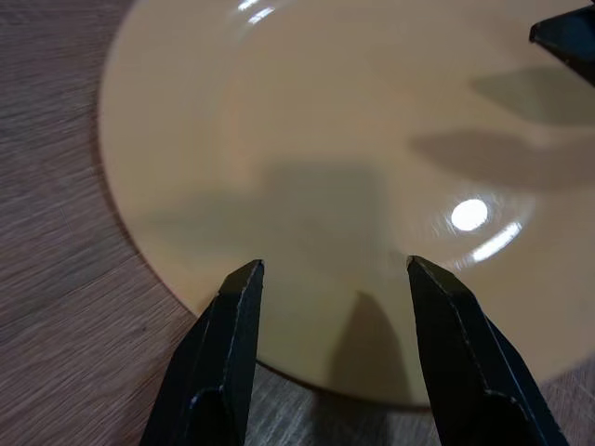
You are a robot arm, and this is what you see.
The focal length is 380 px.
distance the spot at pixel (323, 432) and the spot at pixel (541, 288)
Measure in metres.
0.080
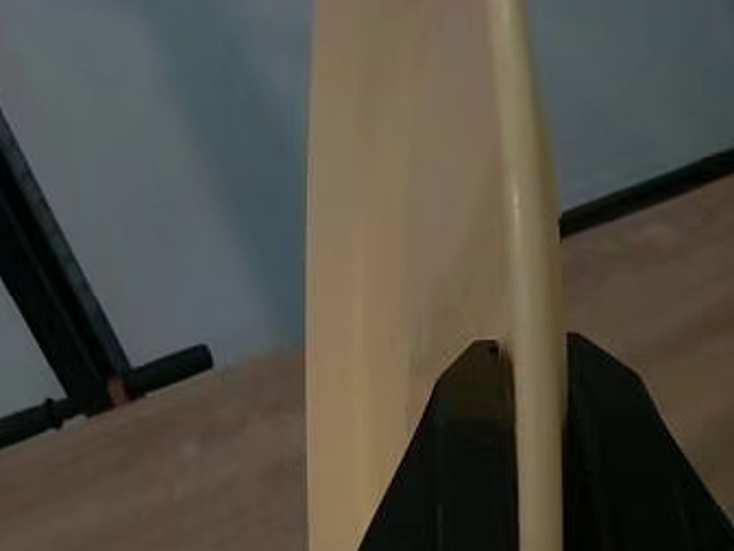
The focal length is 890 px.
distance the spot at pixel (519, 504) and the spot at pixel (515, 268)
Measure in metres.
0.019
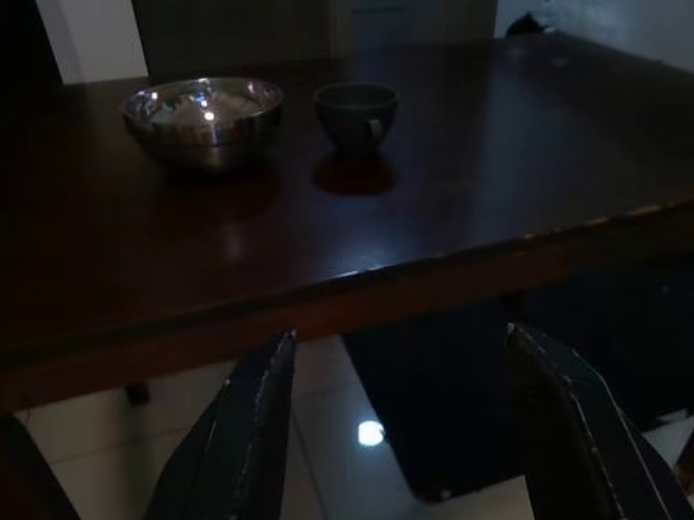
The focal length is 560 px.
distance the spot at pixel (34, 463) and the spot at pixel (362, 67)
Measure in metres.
0.707
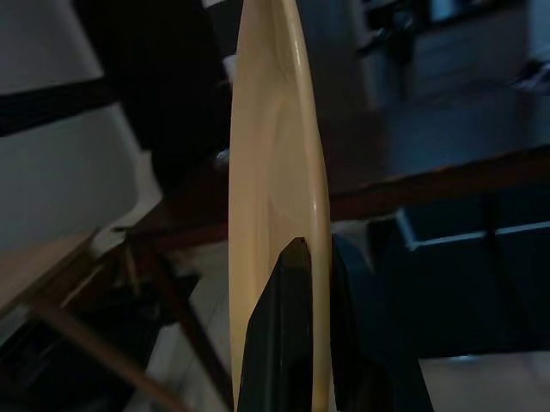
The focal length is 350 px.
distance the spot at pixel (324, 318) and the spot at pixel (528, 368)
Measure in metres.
1.100
